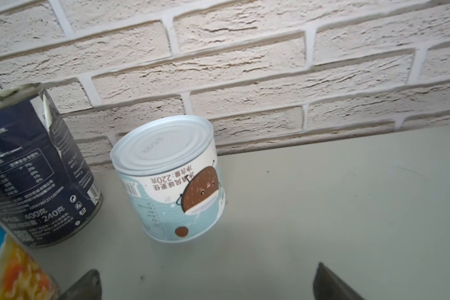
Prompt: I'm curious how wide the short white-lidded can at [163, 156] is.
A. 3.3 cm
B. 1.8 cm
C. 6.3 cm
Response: C.

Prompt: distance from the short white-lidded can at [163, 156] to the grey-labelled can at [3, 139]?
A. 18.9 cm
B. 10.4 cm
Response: B.

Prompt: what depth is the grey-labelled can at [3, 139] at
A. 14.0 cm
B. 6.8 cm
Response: A.

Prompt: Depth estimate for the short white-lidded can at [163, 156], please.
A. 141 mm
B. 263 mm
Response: A.

